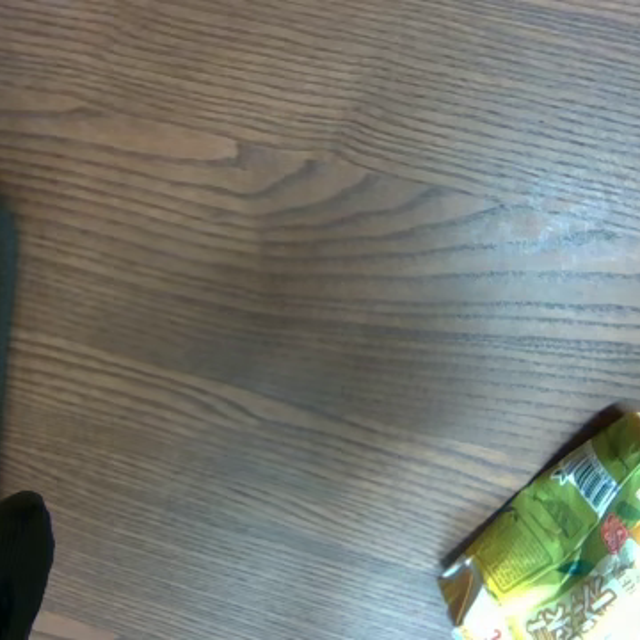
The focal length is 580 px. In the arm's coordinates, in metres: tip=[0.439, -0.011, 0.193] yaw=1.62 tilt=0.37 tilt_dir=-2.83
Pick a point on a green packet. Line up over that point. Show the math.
Green packet: pixel (552, 578)
Going straight down, the gripper lands at: (382, 349)
Error right in the picture ≈ 0.079 m
Error up in the picture ≈ -0.096 m
Picture right, in the arm's axes = (cos(yaw), sin(yaw)) = (cos(1.62), sin(1.62)) = (-0.049, 0.999)
Picture up, in the arm's axes = (-sin(yaw), cos(yaw)) = (-0.999, -0.049)
Move = error right × picture right + error up × picture up = 0.079 × (-0.049, 0.999) + (-0.096) × (-0.999, -0.049) = (0.092, 0.084) m
New position = tip + move = (0.439, -0.011) + (0.092, 0.084) = (0.531, 0.073) m
Distance to move = √(0.092² + 0.084²) = 0.125 m
Lined up before the move (within 0.02 m)? 0.125 ≥ 0.02, so no
